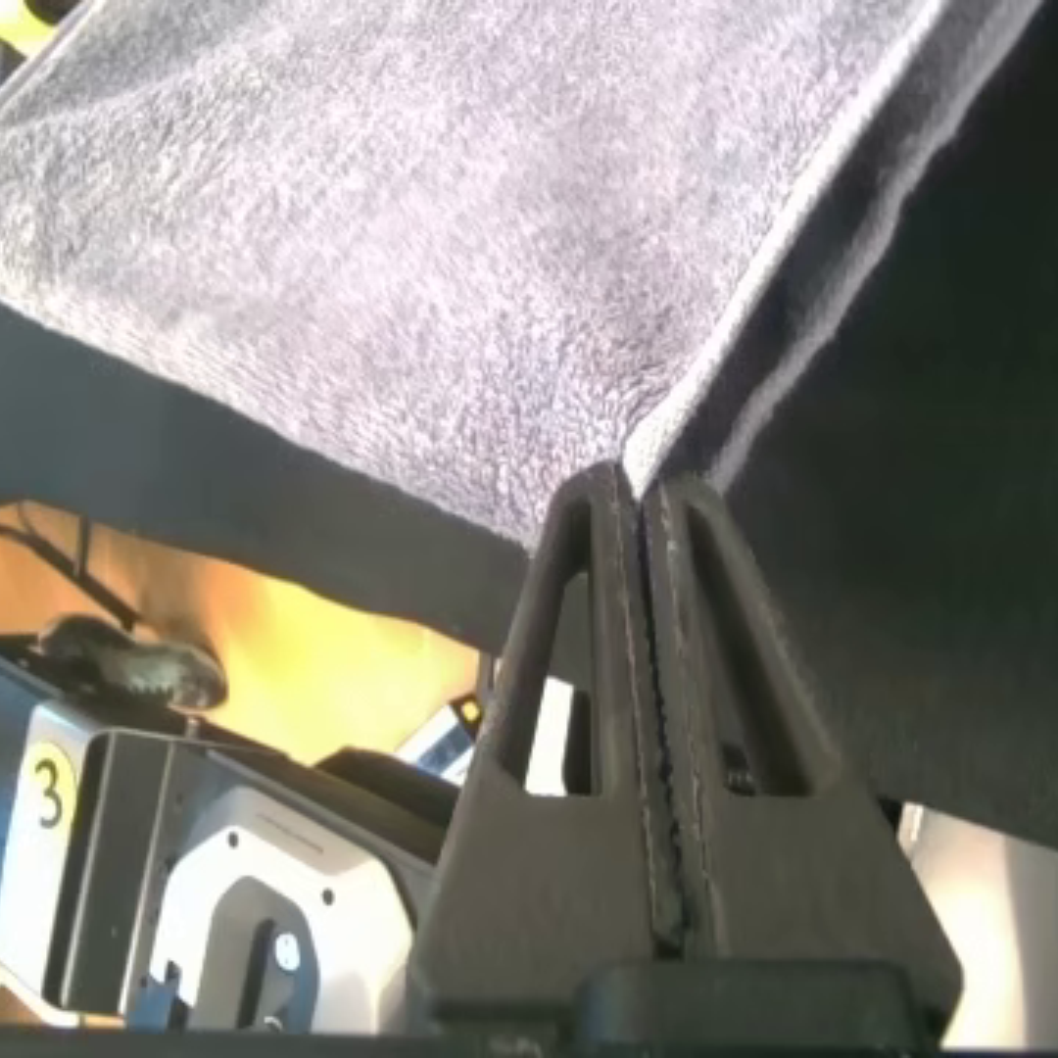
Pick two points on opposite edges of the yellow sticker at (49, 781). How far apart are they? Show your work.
Real size ≈ 4.3 cm
Endpoints: (49, 742), (49, 830)
Size in pixels = 830 − 742 = 88 px
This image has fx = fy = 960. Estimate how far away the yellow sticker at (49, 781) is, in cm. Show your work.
Distance = focal length × real size / size in pixels = 960 × 4.3 / 88 = 46.9 cm
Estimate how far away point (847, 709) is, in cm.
27.9
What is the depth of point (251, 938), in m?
0.425
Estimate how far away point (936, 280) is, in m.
0.252
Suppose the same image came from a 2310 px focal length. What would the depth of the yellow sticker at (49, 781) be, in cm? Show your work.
Distance = focal length × real size / size in pixels = 2310 × 4.3 / 88 = 112.9 cm
